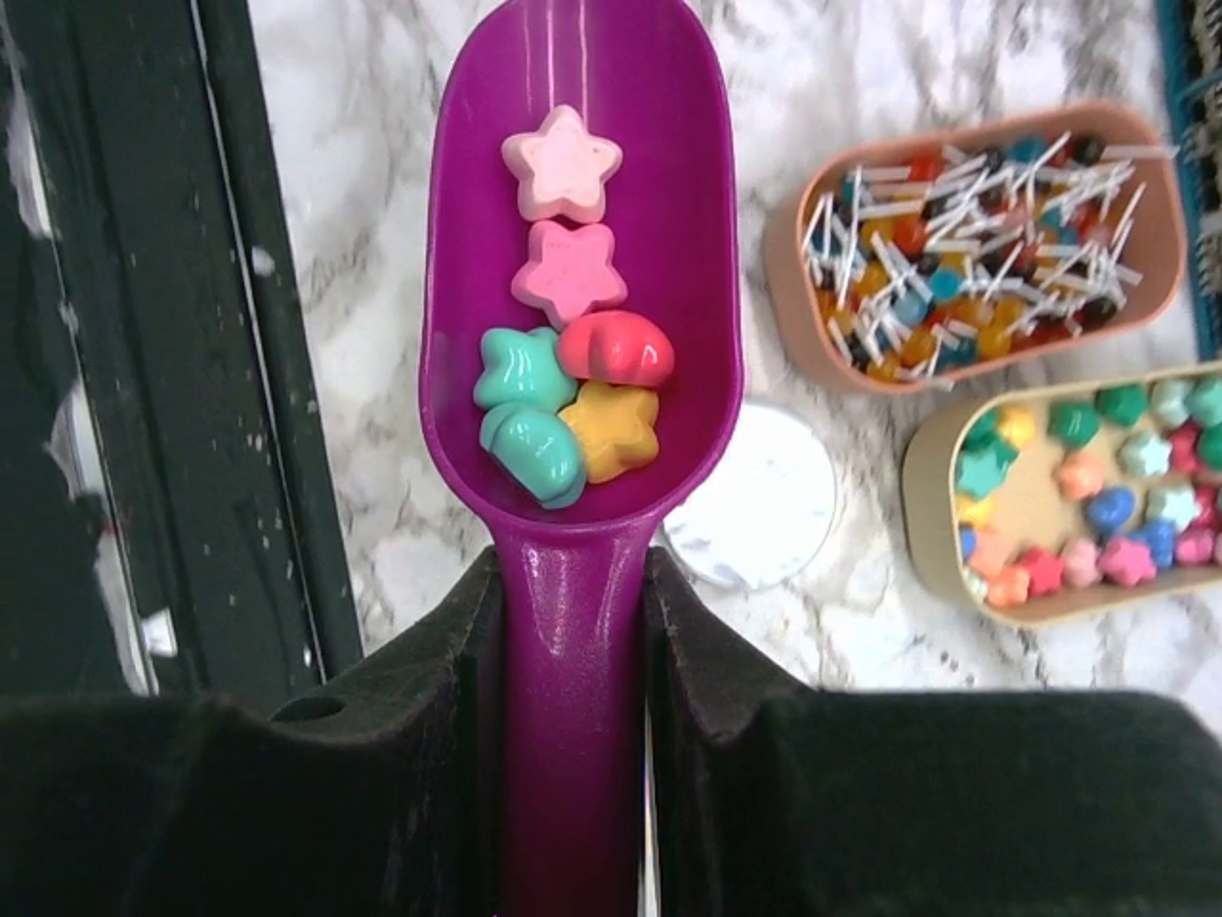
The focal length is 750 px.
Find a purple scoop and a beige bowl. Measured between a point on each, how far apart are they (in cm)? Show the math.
Purple scoop: at (541, 56), depth ≈ 15.5 cm
Beige bowl: at (1156, 249), depth ≈ 34.4 cm
Offset in the image plane ≈ 26.7 cm
Depth offset = 34.4 − 15.5 = 18.9 cm
Total distance = √(offset in the image plane² + depth offset²) = √(26.7² + 18.9²) = 32.7 cm
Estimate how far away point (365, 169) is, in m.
0.304
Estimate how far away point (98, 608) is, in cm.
28.2
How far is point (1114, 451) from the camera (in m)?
0.372
